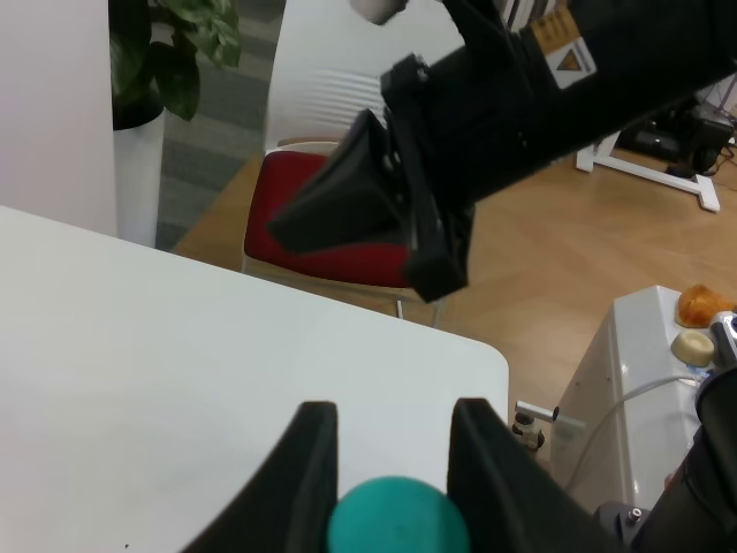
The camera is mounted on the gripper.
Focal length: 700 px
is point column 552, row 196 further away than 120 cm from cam yes
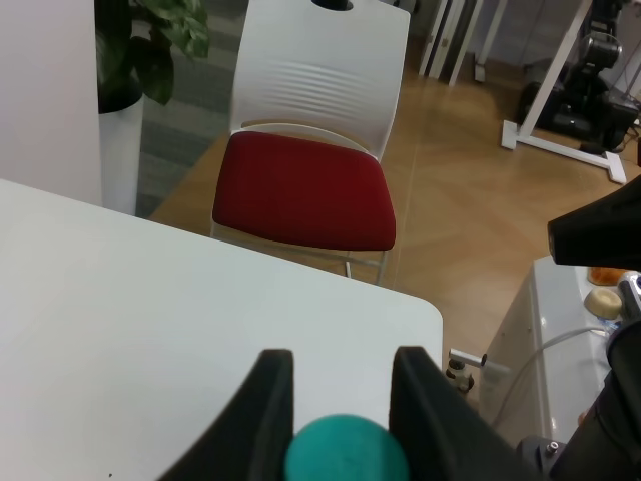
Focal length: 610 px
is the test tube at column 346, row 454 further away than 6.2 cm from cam yes
